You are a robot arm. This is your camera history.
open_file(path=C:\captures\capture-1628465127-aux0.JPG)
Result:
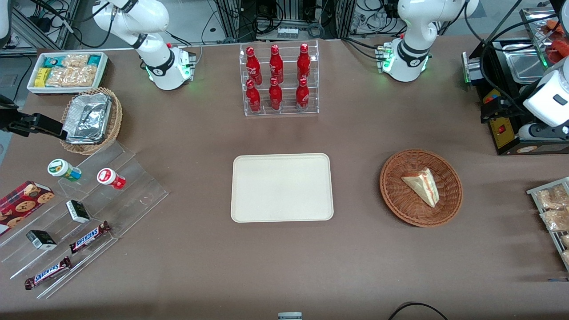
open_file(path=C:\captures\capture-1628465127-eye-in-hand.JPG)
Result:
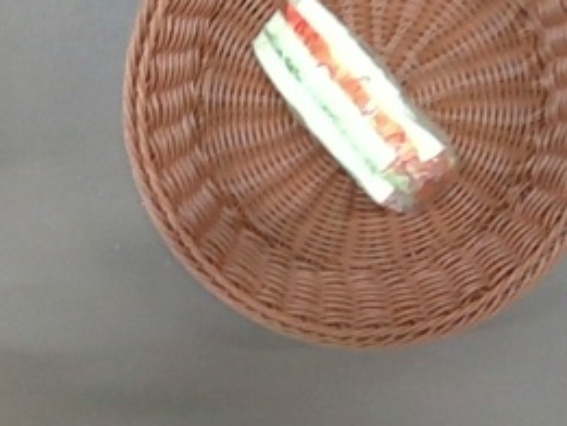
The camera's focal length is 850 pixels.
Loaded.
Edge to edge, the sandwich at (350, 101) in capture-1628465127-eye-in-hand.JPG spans 0.05 m.
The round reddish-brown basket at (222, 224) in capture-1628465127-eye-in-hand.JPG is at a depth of 0.56 m.
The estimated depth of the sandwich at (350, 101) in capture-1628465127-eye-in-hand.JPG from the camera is 0.46 m.
